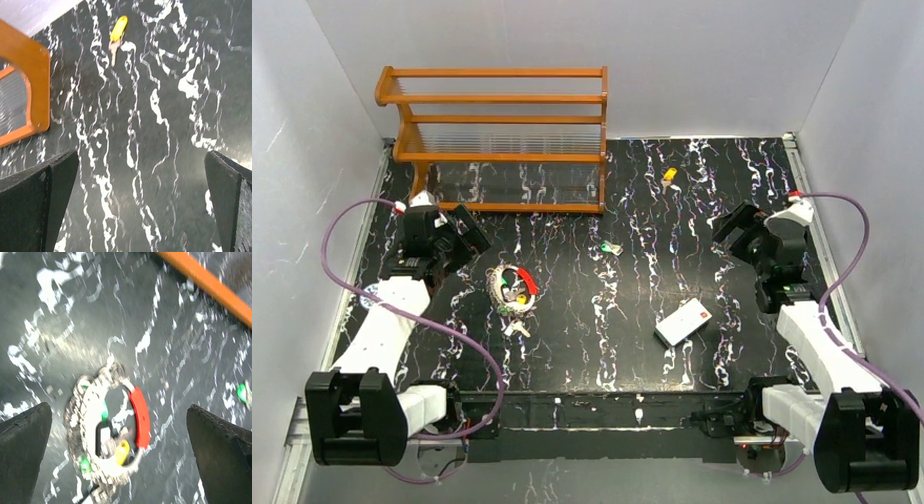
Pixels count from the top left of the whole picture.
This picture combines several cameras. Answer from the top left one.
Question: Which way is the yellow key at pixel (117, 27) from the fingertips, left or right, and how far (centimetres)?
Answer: Approximately 4.9 centimetres to the left.

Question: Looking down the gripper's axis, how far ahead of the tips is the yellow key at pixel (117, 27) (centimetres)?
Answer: 31.2 centimetres forward.

